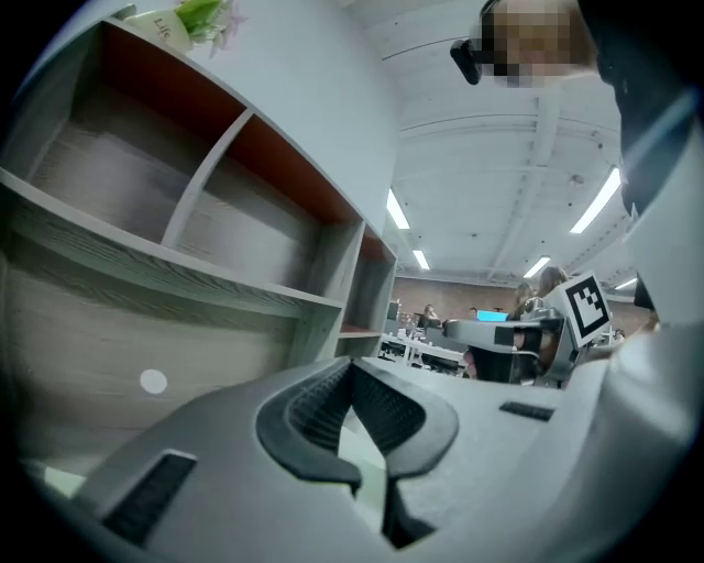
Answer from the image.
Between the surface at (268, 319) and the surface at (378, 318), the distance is 36.0 cm.
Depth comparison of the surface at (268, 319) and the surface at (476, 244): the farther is the surface at (476, 244).
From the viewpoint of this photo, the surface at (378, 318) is 56.4 cm away.
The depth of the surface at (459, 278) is 408.2 cm.
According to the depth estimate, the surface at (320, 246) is 44.1 cm from the camera.
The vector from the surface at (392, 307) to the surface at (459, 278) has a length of 278.1 cm.
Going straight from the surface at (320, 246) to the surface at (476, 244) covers 379.9 cm.
